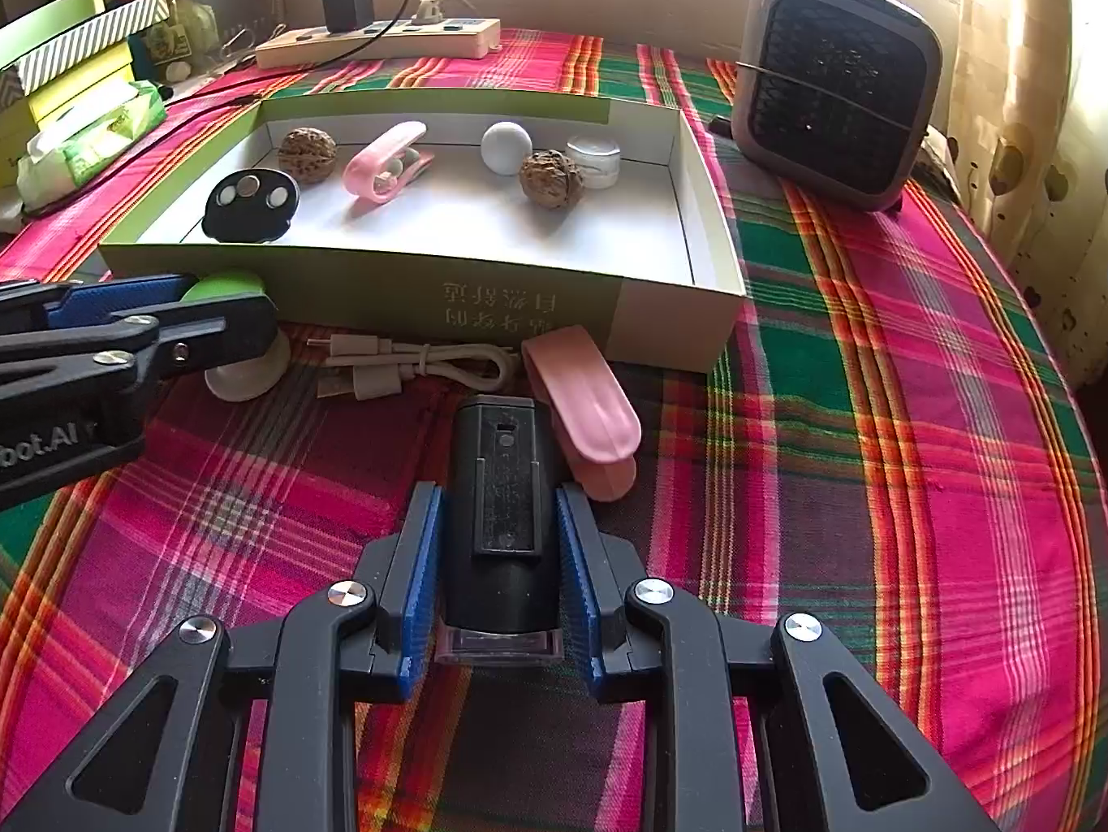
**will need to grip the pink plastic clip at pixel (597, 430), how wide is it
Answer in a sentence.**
The real width of the pink plastic clip at pixel (597, 430) is roughly 0.020 m.

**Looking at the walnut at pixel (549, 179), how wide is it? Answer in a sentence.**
A grasp on the walnut at pixel (549, 179) requires a jaw opening of about 0.026 m.

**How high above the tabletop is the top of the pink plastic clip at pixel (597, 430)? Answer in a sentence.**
Measured up from the tabletop, the highest point of the pink plastic clip at pixel (597, 430) is at 0.023 m.

